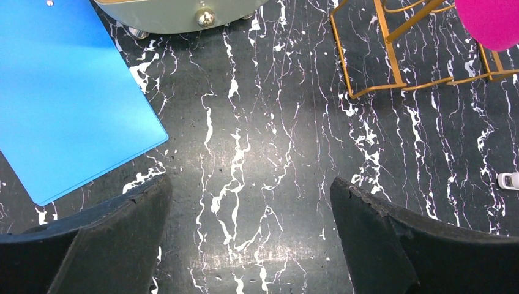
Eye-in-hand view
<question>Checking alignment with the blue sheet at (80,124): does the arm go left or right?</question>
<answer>Left.</answer>
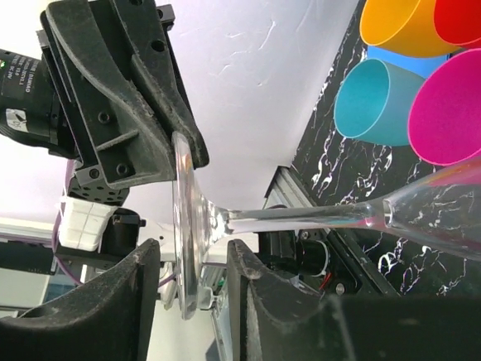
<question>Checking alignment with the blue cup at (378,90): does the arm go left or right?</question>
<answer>Right.</answer>
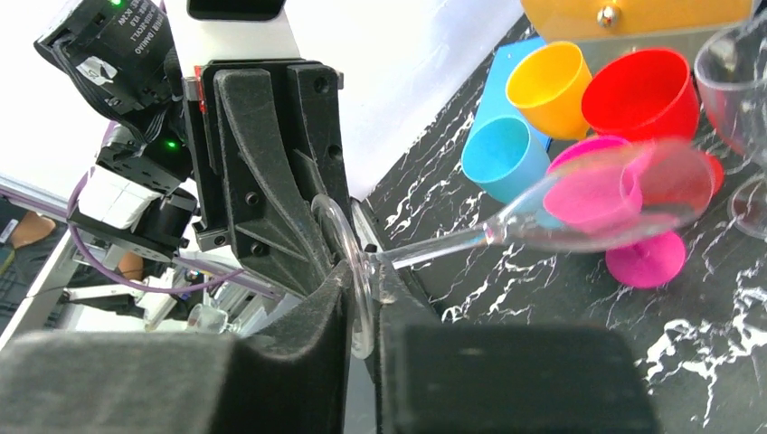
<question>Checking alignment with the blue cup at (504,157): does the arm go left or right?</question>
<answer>Right.</answer>
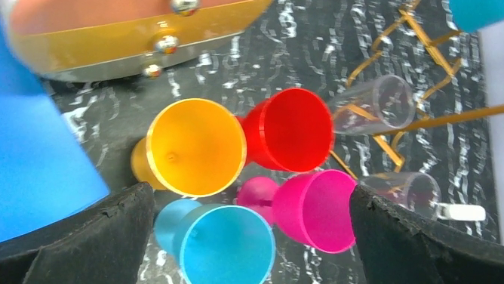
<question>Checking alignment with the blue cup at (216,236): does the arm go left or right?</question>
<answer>Left.</answer>
